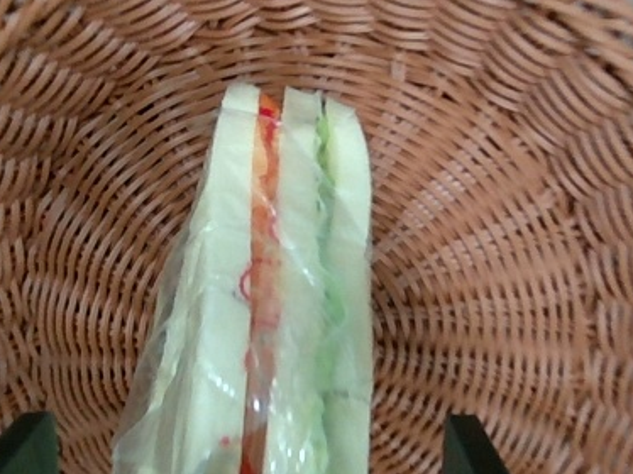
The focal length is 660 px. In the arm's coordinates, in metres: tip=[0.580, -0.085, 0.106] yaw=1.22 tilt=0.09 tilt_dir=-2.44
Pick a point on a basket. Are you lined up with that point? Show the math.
Basket: at (572, 276)
Where the gripper would land: (255, 423)
Offset right in the picture: about 0.104 m
Offset up in the picture: about 0.018 m
Picture right, in the arm's axes = (cos(yaw), sin(yaw)) = (cos(1.22), sin(1.22)) = (0.344, 0.939)
Picture up, in the arm's axes = (-sin(yaw), cos(yaw)) = (-0.939, 0.344)
Move = offset right * picture right + offset up * picture up = 0.104 * (0.344, 0.939) + 0.018 * (-0.939, 0.344) = (0.019, 0.104) m
Goal = tip + move = (0.580, -0.085) + (0.019, 0.104) = (0.599, 0.019) m
Distance to move = sqrt(0.019^2 + 0.104^2) = 0.106 m
Lined up (within 0.02 m)? 0.106 >= 0.02, so no
